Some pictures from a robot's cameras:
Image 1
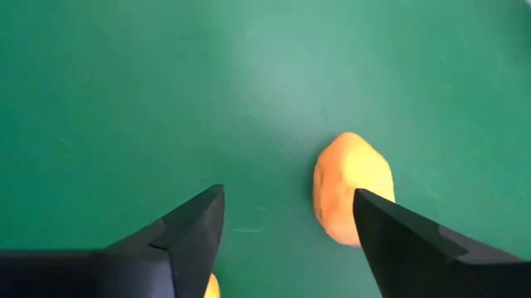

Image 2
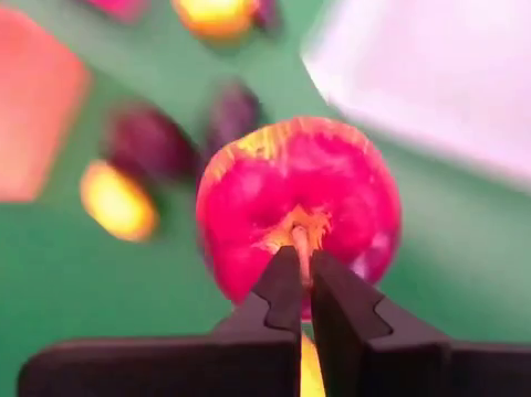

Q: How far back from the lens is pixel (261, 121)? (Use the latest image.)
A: 30.9 cm or so.
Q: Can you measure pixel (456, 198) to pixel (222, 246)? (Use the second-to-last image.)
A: Looks like 19.5 cm.
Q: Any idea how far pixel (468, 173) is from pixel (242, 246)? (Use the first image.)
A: approx 19.3 cm
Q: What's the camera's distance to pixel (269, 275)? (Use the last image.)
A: Estimated at 8.4 cm.
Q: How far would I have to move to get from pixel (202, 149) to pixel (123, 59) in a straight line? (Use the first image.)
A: Around 9.9 cm.
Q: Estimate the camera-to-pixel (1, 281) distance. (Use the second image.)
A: Depth: 40.8 cm.
